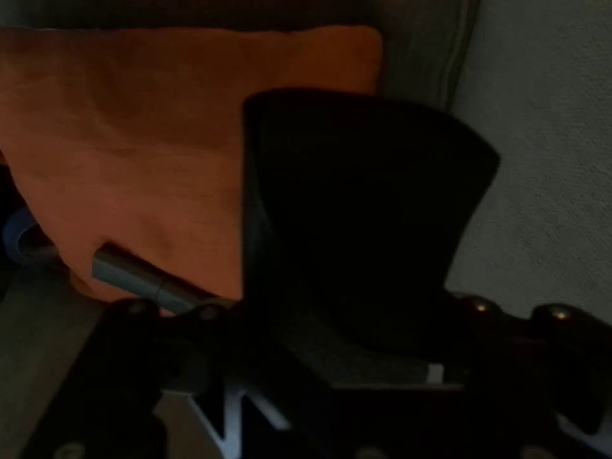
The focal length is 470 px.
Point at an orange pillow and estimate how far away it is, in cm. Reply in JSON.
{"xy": [146, 140], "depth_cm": 41.8}
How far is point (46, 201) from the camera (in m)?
0.49
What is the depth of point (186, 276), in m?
0.49
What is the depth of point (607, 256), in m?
0.29
